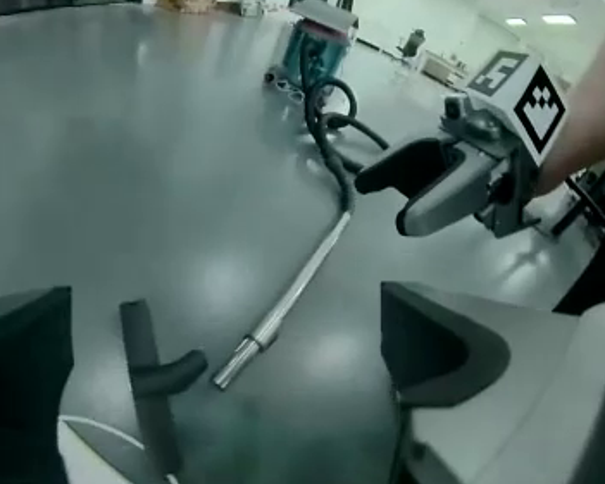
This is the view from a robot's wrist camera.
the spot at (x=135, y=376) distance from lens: 31.2 centimeters
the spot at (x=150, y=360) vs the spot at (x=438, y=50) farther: The spot at (x=438, y=50)
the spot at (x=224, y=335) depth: 45.3 centimeters
